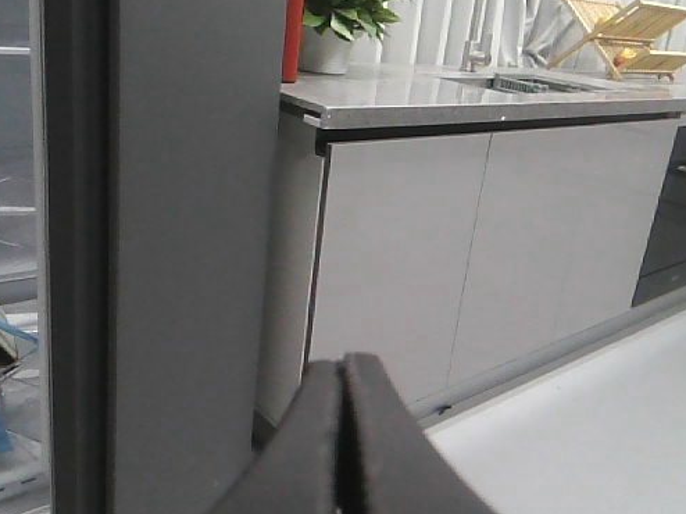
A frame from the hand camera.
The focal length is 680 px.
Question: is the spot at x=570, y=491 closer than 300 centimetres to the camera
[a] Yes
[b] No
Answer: [a]

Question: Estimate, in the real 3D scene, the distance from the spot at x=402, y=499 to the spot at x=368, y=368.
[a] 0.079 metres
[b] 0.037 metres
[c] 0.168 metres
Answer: [b]

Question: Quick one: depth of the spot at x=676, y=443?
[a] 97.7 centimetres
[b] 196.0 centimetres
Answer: [b]

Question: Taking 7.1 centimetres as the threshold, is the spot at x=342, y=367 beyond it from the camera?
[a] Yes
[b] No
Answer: [a]

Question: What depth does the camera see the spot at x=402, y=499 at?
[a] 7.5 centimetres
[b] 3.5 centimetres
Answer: [a]

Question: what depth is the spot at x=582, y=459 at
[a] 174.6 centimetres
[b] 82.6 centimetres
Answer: [a]

